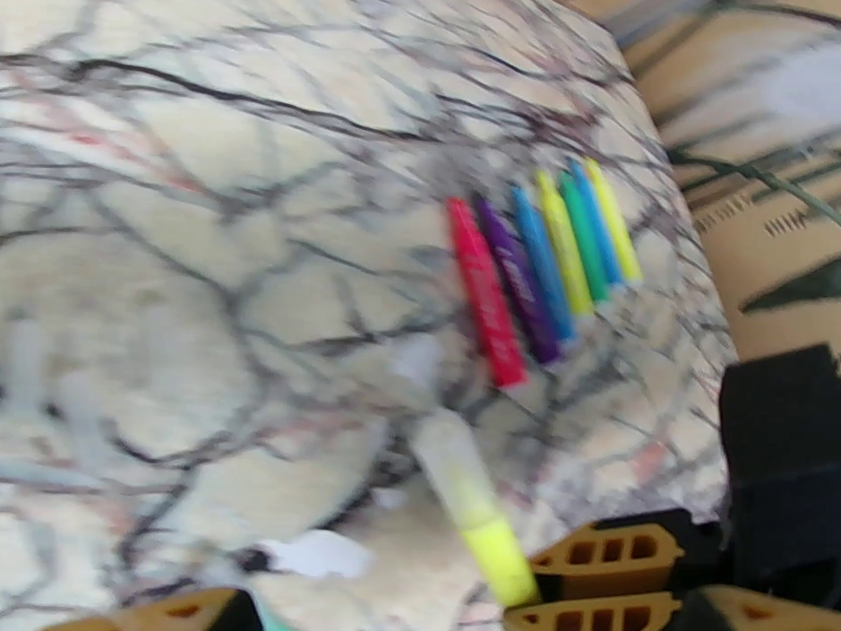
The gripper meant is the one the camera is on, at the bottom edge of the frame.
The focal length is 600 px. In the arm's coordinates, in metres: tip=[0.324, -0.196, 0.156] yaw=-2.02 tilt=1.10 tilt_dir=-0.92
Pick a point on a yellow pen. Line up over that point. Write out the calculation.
Yellow pen: pixel (554, 211)
Where the gripper would land: (178, 580)
Error right in the picture ≈ 0.227 m
Error up in the picture ≈ 0.265 m
Picture right, in the arm's axes = (cos(yaw), sin(yaw)) = (cos(-2.02), sin(-2.02)) = (-0.434, -0.901)
Picture up, in the arm's axes = (-sin(yaw), cos(yaw)) = (0.901, -0.434)
Move = error right × picture right + error up × picture up = 0.227 × (-0.434, -0.901) + 0.265 × (0.901, -0.434) = (0.140, -0.320) m
New position = tip + move = (0.324, -0.196) + (0.140, -0.320) = (0.464, -0.516) m
Length of the move = √(0.140² + (-0.320)²) = 0.349 m
Lined up to begin with (within 0.02 m)? 0.349 ≥ 0.02, so no
